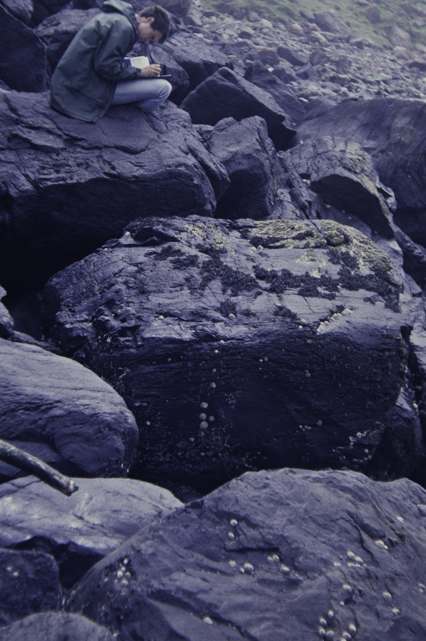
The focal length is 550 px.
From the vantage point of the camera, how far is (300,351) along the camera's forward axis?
4713 millimetres

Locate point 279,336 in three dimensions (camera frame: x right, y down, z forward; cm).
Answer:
(57, 13, 472)

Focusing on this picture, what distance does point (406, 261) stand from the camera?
30.0ft

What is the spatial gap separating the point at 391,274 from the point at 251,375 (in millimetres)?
2084

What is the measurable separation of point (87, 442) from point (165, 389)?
0.93m

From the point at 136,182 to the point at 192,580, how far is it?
4265mm

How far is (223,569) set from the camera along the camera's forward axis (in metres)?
3.12

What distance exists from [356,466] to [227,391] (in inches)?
53.0

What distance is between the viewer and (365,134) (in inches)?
452

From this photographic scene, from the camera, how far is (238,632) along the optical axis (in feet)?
9.35

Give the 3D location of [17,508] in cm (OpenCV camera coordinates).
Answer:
(-108, 103, 324)

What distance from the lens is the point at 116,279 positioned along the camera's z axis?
200 inches

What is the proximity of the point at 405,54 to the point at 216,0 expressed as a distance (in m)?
15.8

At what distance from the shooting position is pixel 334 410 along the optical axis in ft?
15.7

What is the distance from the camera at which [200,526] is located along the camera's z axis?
331 cm

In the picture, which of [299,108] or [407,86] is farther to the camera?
[407,86]

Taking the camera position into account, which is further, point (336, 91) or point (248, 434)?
point (336, 91)

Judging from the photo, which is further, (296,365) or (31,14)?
(31,14)

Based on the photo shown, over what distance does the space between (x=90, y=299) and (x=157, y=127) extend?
2.82m

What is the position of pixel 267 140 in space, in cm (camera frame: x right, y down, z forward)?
(86, -284, 843)

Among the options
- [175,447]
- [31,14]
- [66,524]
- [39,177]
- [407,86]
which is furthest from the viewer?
[407,86]

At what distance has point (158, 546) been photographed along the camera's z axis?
3.15m

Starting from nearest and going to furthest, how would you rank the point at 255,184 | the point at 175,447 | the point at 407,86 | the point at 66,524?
the point at 66,524 < the point at 175,447 < the point at 255,184 < the point at 407,86
